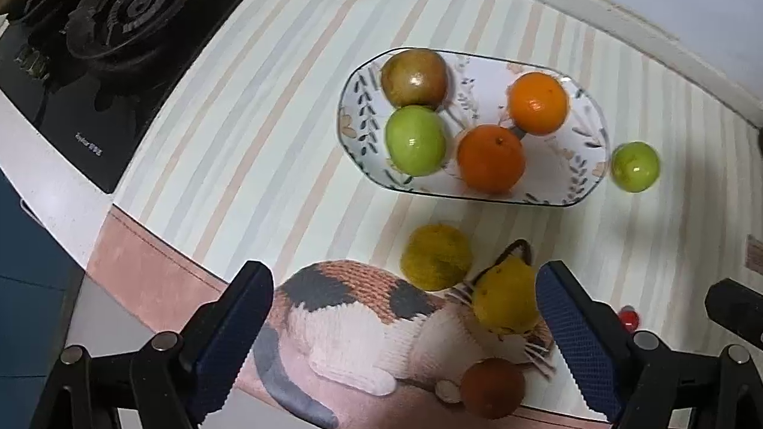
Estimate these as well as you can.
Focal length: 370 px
For the gas stove located at column 124, row 18 and the brown fruit located at column 413, row 78, which is farther from the camera?
The gas stove.
Let's figure out how wide the brown fruit located at column 413, row 78 is.
6.3 centimeters.
Please tell me the depth of the oval patterned plate located at column 589, row 138 as seen from the camera.
35.9 centimeters.
What is the distance between the loose green apple located at column 634, row 167 and the oval patterned plate located at column 589, row 138, measured point to point?
5.9 centimeters.
